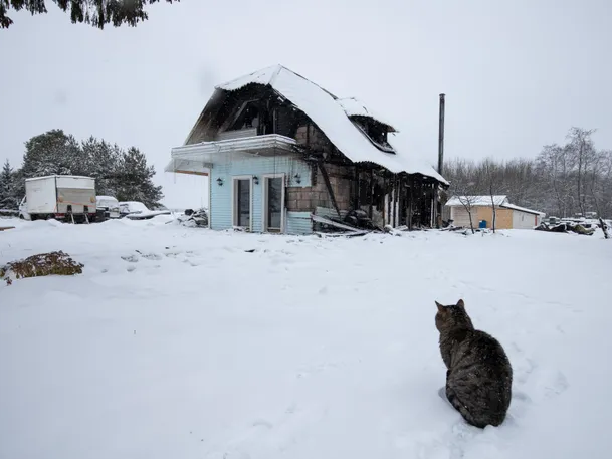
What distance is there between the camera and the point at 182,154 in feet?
41.5

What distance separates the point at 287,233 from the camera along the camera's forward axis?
39.7ft

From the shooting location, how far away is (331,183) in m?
12.4

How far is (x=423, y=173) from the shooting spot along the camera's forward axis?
15.0m

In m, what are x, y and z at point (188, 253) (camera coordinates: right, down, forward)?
(-2.27, 0.46, 6.39)

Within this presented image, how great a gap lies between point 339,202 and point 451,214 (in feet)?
82.9

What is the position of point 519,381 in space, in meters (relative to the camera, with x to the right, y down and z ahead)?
(1.46, 1.04, 2.16)

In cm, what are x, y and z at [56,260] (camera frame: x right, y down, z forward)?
(-324, 40, 437)

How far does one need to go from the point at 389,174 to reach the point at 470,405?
12685 millimetres

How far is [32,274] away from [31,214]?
2197 centimetres

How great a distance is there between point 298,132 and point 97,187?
32.8 meters

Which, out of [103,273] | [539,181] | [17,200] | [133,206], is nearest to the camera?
[103,273]

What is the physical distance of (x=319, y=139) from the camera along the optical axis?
39.7ft

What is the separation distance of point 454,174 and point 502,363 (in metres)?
49.6

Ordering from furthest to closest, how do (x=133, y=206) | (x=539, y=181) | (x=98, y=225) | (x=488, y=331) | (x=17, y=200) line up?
(x=539, y=181) > (x=17, y=200) > (x=133, y=206) > (x=98, y=225) > (x=488, y=331)

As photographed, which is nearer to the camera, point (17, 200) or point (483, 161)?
point (17, 200)

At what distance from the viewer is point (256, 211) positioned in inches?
515

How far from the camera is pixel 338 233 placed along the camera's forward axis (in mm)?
10410

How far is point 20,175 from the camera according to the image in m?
36.6

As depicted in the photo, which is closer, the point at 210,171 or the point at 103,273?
the point at 103,273

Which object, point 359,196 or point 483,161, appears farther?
point 483,161

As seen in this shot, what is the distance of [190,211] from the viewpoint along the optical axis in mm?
17235

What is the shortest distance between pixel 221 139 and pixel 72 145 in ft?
111
